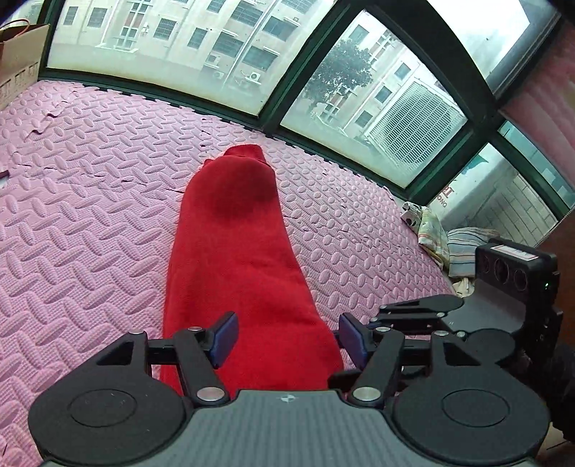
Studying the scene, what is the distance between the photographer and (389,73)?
525 mm

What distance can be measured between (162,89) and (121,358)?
22.06 inches

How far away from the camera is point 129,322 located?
0.18 metres

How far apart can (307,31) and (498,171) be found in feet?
3.09

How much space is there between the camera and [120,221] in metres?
0.23

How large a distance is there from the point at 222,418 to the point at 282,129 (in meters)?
0.64

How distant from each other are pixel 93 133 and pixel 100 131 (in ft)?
0.04

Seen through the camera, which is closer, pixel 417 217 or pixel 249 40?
pixel 249 40

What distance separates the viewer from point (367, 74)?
1.709 feet

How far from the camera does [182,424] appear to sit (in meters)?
0.05

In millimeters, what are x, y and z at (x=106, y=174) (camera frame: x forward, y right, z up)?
(251, -213, 95)

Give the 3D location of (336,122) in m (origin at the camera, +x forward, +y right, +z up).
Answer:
(0.623, 0.122, 0.340)

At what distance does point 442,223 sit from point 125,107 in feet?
3.84

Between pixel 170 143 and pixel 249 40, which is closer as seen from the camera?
pixel 170 143

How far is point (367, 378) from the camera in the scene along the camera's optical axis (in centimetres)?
6.8

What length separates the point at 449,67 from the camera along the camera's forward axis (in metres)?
0.47

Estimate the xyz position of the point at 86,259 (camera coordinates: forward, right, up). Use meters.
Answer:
(0.185, -0.176, -0.004)

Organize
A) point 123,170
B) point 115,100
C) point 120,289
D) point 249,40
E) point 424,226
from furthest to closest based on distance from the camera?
point 424,226 > point 249,40 > point 115,100 > point 123,170 > point 120,289

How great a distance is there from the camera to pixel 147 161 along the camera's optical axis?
299 mm

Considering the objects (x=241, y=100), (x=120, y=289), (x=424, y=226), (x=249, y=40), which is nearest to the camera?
(x=120, y=289)

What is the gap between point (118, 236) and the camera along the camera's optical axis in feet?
0.71

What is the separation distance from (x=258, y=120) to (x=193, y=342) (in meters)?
0.58

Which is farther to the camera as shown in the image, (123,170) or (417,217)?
(417,217)
